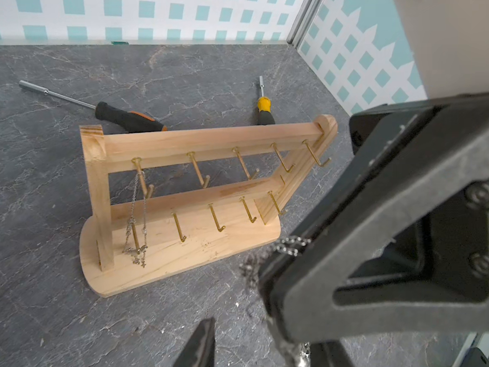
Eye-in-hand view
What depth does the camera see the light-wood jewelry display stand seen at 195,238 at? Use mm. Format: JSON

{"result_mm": 358}

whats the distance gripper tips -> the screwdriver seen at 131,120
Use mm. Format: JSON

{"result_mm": 373}

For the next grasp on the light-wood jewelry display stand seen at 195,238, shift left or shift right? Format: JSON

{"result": "left"}

